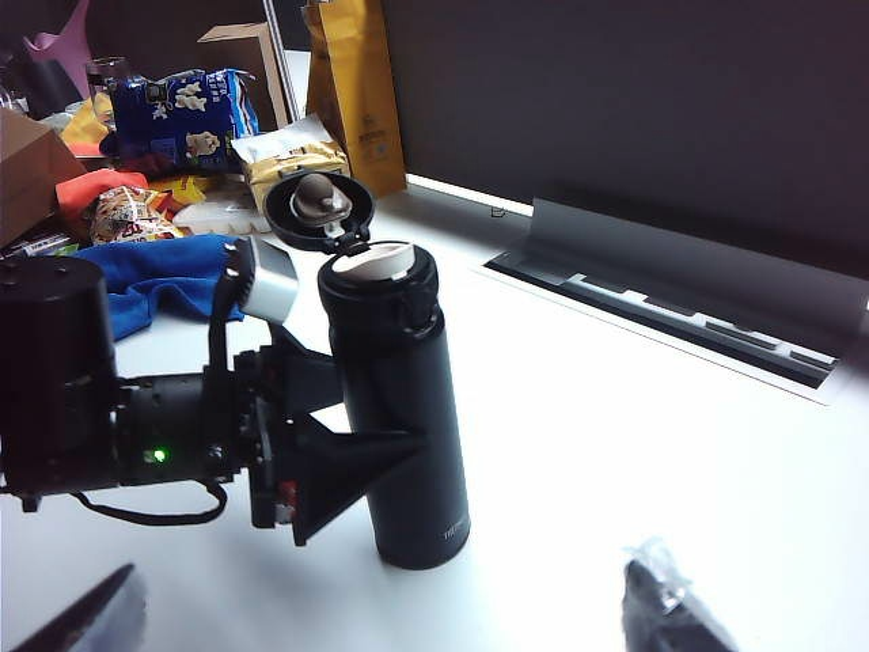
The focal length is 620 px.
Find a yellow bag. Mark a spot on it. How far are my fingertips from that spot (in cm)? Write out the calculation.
Where the fingertips would meet: pixel (384, 564), depth ≈ 9.6 cm
Yellow bag: pixel (356, 88), depth ≈ 87.4 cm
Forward = object depth − fingertip depth = 87.4 − 9.6 = 77.8 cm
Right of the fingertips ≈ -11.2 cm
Down from the fingertips ≈ -36.9 cm
Distance = √(forward² + right² + down²) = √(77.8² + (-11.2)² + (-36.9)²) = 86.8 cm
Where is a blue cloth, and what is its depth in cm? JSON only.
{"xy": [150, 270], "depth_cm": 74.7}
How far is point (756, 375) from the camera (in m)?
0.514
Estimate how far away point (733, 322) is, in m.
0.579
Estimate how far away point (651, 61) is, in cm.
60.8
